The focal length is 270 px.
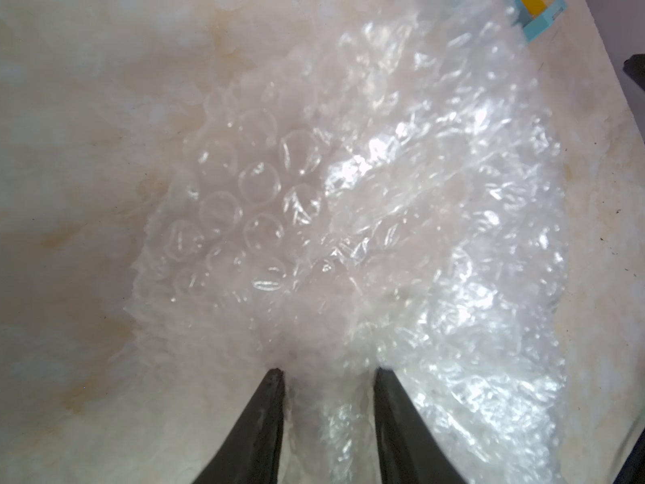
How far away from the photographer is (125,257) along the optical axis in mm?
141

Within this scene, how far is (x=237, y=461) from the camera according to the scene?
0.060m

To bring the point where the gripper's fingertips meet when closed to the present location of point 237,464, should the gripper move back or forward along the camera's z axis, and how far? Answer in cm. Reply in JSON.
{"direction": "back", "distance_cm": 3.7}

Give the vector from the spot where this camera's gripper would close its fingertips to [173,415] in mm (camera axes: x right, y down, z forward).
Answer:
(-77, 35, 45)

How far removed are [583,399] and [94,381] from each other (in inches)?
15.08

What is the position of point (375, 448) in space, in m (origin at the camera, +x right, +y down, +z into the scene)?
(0.028, 0.101, 0.144)

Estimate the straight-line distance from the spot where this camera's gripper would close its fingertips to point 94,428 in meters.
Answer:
0.117

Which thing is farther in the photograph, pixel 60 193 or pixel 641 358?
pixel 641 358

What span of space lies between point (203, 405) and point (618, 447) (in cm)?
38.3

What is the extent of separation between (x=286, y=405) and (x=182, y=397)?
0.054m

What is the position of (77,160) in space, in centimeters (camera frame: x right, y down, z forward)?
(-12.5, -3.9, 13.8)

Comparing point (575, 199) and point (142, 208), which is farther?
point (575, 199)

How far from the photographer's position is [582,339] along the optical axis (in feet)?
0.871

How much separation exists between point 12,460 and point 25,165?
122 mm

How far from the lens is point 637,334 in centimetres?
29.9

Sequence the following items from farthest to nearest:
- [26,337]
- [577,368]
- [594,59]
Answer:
[594,59] > [577,368] > [26,337]

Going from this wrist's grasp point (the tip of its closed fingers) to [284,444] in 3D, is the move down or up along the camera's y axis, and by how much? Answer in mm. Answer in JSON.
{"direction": "down", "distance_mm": 46}

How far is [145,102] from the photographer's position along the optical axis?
0.497 feet

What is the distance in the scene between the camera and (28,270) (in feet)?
0.416

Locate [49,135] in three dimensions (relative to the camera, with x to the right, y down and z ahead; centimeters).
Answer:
(-13.6, -5.0, 13.5)

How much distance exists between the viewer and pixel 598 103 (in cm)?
34.1

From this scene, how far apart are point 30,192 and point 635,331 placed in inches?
20.88

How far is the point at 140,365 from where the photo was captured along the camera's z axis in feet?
0.454

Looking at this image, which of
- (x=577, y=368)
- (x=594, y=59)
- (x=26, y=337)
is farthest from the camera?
(x=594, y=59)

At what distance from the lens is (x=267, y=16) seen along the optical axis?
0.182 m

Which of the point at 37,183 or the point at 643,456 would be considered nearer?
the point at 37,183

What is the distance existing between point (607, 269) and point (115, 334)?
44.8 centimetres
